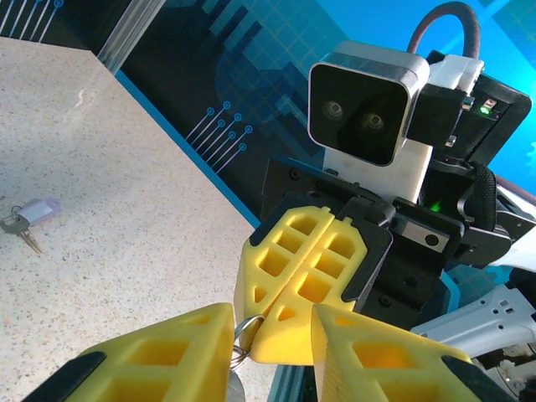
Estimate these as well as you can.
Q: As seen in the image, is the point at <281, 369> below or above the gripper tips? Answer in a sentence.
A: The point at <281, 369> appears below the gripper tips in the image.
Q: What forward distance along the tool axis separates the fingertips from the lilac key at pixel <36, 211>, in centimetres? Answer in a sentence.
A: The fingertips would come level with the lilac key at pixel <36, 211> after a forward move of 26 centimetres.
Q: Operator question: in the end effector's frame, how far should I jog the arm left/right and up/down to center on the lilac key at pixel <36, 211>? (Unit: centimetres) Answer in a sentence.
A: Aligning the claw with the lilac key at pixel <36, 211> in the tool frame takes 28 centimetres left and 11 centimetres down.
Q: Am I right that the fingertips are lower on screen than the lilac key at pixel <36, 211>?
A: Yes.
